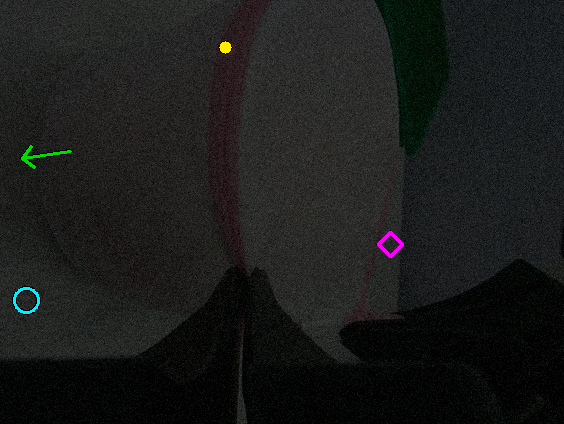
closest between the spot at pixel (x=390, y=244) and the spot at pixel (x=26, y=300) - the spot at pixel (x=26, y=300)
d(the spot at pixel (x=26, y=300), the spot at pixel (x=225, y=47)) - 17.9 centimeters
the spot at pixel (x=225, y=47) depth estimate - 12.6 centimeters
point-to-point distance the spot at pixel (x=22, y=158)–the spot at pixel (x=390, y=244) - 57.7 centimeters
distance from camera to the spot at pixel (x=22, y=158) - 20.7 centimeters
